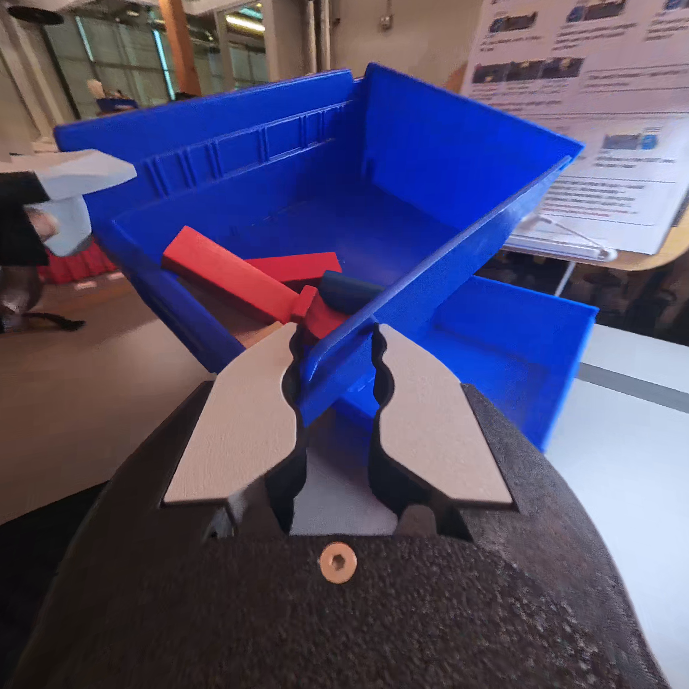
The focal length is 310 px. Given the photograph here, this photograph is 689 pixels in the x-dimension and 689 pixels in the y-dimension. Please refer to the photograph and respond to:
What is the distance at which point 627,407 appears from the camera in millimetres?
394

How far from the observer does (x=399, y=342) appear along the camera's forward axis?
0.371ft

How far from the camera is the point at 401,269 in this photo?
0.930 ft

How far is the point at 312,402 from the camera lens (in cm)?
15.8

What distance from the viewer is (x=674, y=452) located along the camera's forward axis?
1.113 feet

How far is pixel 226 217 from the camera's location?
27.0 centimetres

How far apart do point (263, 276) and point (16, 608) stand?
0.931ft

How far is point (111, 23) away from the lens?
4564mm

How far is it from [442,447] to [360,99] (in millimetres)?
359

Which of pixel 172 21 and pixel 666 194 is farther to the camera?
pixel 172 21

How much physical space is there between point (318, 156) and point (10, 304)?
27.4cm

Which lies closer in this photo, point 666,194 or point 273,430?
point 273,430

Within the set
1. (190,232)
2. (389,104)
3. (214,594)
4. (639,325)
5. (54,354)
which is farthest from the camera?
(639,325)

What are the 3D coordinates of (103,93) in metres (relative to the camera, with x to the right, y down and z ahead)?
(-2.322, -2.405, 2.921)

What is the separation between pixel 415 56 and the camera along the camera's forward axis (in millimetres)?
3809

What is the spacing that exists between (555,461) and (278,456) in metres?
0.364

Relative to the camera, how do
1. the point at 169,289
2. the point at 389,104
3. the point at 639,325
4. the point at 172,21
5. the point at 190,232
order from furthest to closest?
1. the point at 172,21
2. the point at 639,325
3. the point at 389,104
4. the point at 190,232
5. the point at 169,289

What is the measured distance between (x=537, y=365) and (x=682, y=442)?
0.162 metres

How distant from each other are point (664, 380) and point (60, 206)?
2.215 feet

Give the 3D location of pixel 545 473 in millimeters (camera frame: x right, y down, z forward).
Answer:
(44, 28, 68)

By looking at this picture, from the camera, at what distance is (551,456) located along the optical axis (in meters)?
0.333

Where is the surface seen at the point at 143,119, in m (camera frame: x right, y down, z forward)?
(-0.130, -0.145, 0.198)

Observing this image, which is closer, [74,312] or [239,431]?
[239,431]
